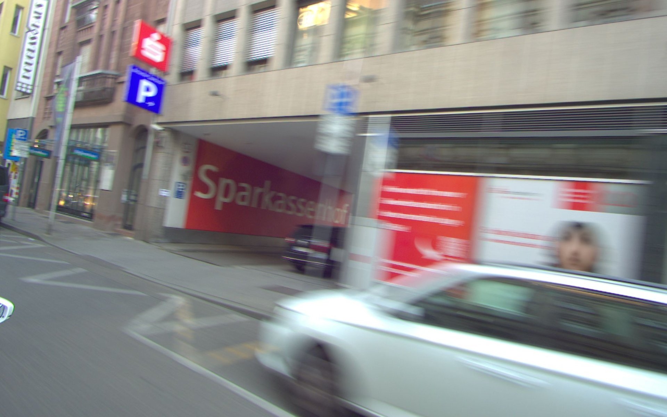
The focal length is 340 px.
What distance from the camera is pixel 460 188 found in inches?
272

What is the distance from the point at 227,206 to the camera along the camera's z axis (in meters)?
15.0

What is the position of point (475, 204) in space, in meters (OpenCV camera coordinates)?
(2.76, -0.26, 6.73)

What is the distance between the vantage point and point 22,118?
19.6 m

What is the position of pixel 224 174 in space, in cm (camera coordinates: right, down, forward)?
(-474, -179, 1467)

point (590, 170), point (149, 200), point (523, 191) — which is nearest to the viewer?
point (523, 191)

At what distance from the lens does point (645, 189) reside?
5.43 meters

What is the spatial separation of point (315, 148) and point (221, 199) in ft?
17.2

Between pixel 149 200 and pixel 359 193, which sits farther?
pixel 149 200

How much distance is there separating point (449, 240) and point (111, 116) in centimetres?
1381

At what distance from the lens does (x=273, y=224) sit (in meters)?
17.6

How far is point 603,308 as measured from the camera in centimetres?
211

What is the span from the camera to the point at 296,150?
12810 millimetres

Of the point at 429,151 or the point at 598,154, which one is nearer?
the point at 598,154

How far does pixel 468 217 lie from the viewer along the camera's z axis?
6772mm

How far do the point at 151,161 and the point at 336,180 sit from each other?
969cm

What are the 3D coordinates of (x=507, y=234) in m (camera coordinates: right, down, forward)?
(3.22, 0.30, 6.42)

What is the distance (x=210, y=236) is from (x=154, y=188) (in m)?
2.87

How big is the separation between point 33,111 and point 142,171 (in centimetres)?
1125

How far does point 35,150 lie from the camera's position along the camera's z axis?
51.4 ft

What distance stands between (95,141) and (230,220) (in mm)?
6643

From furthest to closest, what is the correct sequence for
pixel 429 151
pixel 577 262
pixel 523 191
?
pixel 429 151, pixel 523 191, pixel 577 262

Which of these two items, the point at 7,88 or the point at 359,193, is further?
the point at 7,88
